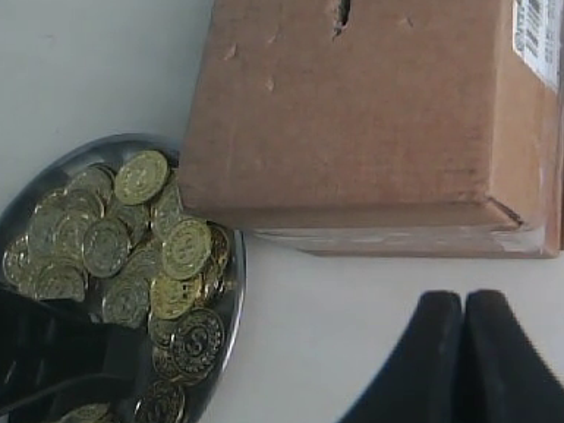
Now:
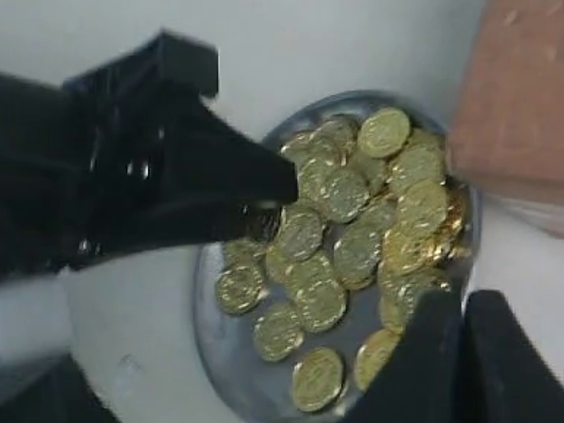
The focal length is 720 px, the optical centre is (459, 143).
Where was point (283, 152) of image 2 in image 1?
[36, 214]
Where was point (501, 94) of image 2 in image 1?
[224, 129]
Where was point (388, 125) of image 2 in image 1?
[145, 168]
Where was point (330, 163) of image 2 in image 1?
[87, 216]
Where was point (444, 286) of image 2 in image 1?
[214, 323]
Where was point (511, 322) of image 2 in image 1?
on the gripper
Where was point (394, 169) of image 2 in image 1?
[156, 212]
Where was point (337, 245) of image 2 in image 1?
[104, 301]
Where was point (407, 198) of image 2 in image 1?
[171, 240]
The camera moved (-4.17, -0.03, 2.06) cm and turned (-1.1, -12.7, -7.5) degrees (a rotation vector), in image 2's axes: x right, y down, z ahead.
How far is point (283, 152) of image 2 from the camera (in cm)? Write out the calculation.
In image 1: (36, 214)
Lens distortion: too large to triangulate
Estimated depth ≈ 46.2 cm
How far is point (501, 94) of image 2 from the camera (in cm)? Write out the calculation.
In image 1: (224, 129)
Lens distortion: small
Without the rotation = (224, 129) rotated by (1.1, 12.7, 7.5) degrees = (395, 97)
Shift in x = 395 - 501 = -106 px
Pixels from centre = 395 - 459 = -64 px
Depth = (focal length · move right - pixels from centre · move ahead) / shift = (720 · (-4.17) - (-64) · 2.06) / (-106) = (-3002.4 - (-131.84)) / (-106) = -2870.56 / (-106) = 27.1 cm
